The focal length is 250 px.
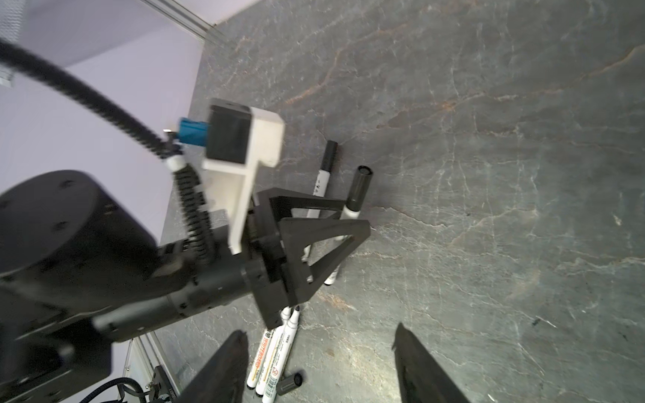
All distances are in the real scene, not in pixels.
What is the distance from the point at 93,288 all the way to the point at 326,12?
381 mm

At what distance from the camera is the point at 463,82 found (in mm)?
218

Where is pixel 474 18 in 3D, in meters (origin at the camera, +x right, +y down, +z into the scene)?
(0.132, -0.149, 0.220)

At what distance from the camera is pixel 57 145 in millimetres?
519

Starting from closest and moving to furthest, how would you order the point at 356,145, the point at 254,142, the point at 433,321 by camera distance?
the point at 254,142
the point at 433,321
the point at 356,145

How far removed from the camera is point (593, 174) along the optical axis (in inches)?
6.30

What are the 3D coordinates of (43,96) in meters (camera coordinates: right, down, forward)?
(-0.553, -0.195, 0.497)

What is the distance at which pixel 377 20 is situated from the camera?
289 millimetres

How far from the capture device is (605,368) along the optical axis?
14.7cm

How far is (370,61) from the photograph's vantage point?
0.941 feet

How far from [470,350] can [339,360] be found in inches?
4.97

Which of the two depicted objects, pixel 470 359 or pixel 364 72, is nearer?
pixel 470 359

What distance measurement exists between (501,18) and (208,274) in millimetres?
297

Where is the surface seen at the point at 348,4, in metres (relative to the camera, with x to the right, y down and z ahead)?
(0.033, -0.236, 0.322)

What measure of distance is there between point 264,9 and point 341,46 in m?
0.24

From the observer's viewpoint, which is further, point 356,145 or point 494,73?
point 356,145

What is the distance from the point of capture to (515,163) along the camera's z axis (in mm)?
187

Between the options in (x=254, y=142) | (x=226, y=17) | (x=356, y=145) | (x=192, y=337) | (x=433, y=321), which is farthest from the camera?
(x=226, y=17)

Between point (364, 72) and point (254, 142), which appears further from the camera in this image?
point (364, 72)

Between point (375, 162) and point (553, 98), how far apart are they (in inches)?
5.51

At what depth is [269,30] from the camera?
0.44 metres

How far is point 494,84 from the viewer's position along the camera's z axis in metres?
0.20

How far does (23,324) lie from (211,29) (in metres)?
0.68
